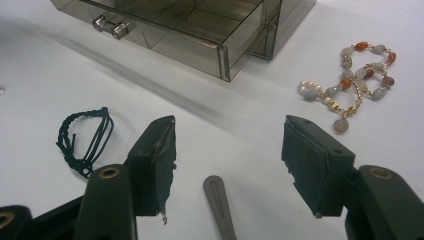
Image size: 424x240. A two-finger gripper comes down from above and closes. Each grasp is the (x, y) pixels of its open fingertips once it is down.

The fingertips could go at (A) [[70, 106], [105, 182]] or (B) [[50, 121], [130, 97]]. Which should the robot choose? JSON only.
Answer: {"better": "A", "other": "slips"}

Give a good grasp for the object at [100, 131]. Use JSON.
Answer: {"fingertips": [[46, 159], [129, 118]]}

